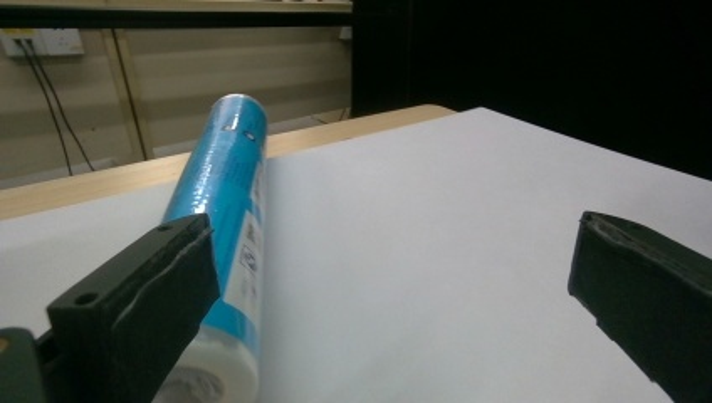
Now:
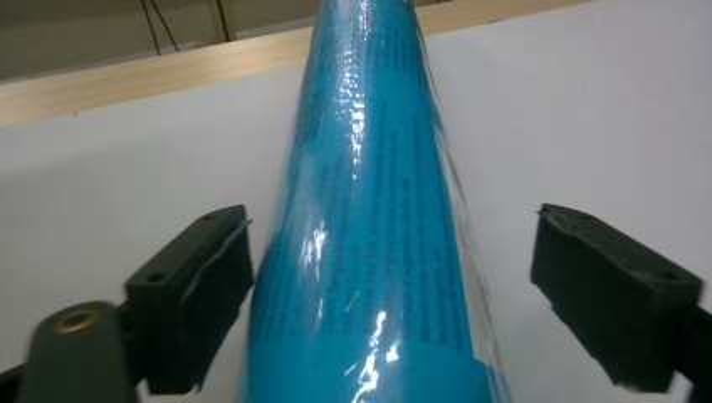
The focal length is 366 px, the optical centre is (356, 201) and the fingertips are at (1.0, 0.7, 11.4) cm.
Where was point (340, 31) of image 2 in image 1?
[201, 156]
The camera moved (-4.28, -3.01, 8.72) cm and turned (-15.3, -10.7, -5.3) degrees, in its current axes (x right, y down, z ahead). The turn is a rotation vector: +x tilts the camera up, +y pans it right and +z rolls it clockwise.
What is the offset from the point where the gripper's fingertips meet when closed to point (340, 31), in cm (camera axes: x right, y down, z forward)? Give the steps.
Same point in image 1: (201, 156)
Lens distortion: small
Without the rotation = (201, 156) rotated by (15.3, 10.7, 5.3) degrees = (278, 45)
Shift in x = 278 - 340 = -62 px
Pixels from centre = 278 - 356 = -78 px
Depth = (focal length * move right - pixels from centre * move ahead) / shift = (366 * (-4.28) - (-78) * 8.72) / (-62) = (-1566.48 - (-680.16)) / (-62) = -886.32 / (-62) = 14.3 cm
Right of the camera = (x - centre x) * depth / focal length = (340 - 356) * 14.3 / 366 = -0.6 cm
Down from the camera = (y - centre y) * depth / focal length = (31 - 201) * 14.3 / 366 = -6.6 cm
From the fingertips = (right, down, depth) - fingertips = (-0.6, -6.6, 14.3) - (1.0, 0.7, 11.4) = (-1.6, -7.3, 2.9) cm
Is that point where the fingertips would close? no
